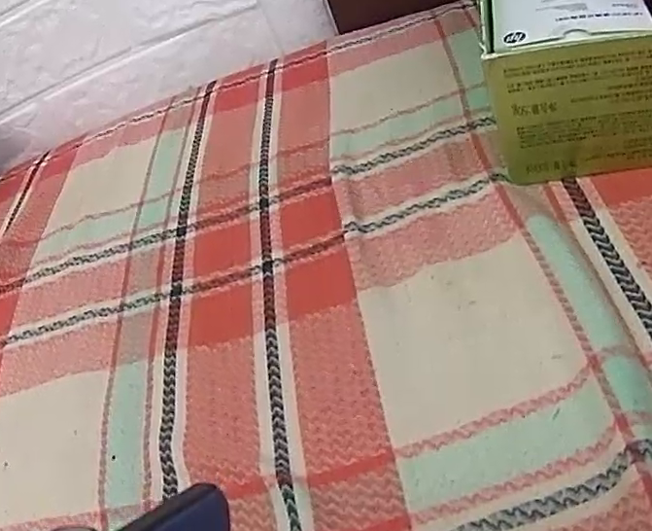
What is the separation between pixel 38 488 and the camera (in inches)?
11.42

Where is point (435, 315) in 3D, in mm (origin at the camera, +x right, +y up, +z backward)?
(42, -19, -278)

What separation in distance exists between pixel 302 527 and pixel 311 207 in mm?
169

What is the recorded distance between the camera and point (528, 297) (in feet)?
0.878

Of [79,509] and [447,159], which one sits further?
[447,159]

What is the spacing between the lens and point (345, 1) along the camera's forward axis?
0.498 meters

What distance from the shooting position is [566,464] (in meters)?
0.212

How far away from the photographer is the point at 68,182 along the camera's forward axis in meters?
0.482

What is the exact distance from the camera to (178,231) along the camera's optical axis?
1.271 ft

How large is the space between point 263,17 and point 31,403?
324mm

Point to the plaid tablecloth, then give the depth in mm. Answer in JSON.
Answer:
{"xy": [385, 318], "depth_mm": 287}

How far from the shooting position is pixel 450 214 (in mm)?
316

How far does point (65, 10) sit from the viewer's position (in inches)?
19.71

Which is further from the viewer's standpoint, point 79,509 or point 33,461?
point 33,461

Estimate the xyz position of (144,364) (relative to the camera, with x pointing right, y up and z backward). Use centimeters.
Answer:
(-8.3, -4.3, -32.1)

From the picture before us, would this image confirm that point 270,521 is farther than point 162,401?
No

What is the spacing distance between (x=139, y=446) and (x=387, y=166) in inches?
6.97

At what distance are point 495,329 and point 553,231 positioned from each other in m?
0.048
